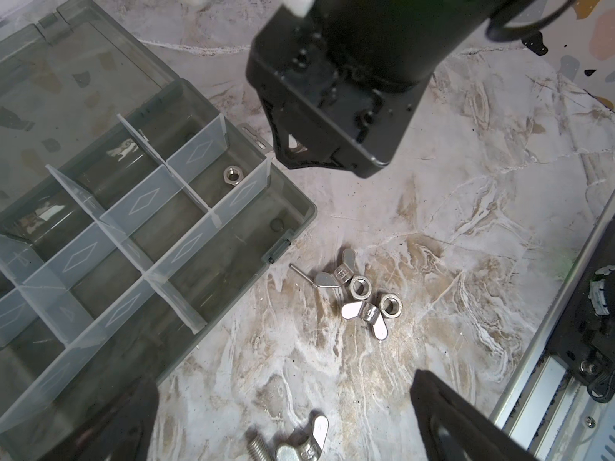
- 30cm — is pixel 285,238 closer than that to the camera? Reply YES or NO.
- YES
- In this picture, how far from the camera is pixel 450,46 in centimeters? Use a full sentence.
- Looking through the camera, pixel 450,46 is about 9.2cm away.
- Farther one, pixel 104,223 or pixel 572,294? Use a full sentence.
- As for pixel 104,223 and pixel 572,294, the farther away is pixel 572,294.
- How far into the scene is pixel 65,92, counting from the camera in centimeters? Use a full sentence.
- Measured from the camera, pixel 65,92 is 29.3cm away.
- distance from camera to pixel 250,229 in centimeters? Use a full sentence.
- The range from the camera to pixel 250,229 is 28.7cm.
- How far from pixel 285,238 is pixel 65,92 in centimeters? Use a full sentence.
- The real-world distance between pixel 65,92 and pixel 285,238 is approximately 31.5cm.
